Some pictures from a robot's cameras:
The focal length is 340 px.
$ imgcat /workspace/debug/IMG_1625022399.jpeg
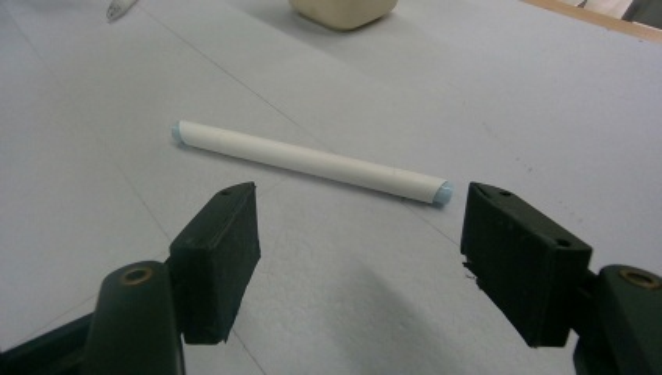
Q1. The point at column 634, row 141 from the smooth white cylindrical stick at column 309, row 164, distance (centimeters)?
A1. Close to 19.7 cm.

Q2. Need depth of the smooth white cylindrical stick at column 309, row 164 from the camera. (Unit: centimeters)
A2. Close to 17.0 cm.

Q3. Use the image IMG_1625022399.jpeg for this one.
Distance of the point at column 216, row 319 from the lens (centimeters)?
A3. Its depth is about 6.9 cm.

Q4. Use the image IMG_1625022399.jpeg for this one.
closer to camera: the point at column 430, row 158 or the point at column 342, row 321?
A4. The nearer one is the point at column 342, row 321.

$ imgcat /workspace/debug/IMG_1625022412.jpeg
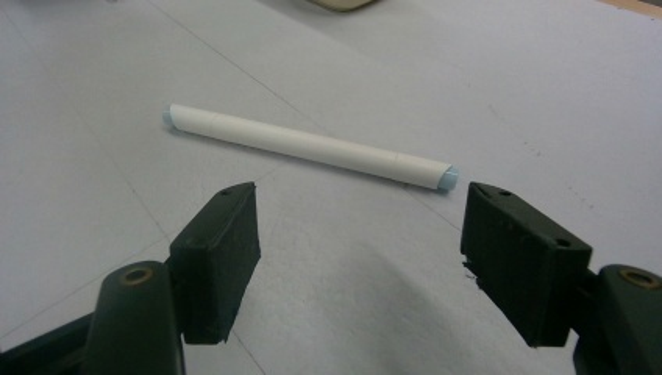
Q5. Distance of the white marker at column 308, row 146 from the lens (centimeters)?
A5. Around 16.1 cm.

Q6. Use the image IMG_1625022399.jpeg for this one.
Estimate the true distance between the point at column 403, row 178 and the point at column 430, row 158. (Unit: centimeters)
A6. It comes to 3.5 cm.

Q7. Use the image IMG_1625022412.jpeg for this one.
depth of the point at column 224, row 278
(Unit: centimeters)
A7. I'd say 7.1 cm.

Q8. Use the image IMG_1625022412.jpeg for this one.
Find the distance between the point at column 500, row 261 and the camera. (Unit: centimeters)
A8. About 8.2 cm from the camera.

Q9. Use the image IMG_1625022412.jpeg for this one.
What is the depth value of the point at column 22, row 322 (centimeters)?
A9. Close to 11.7 cm.

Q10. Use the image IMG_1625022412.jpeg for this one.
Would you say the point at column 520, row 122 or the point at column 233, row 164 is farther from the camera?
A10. My answer is the point at column 520, row 122.

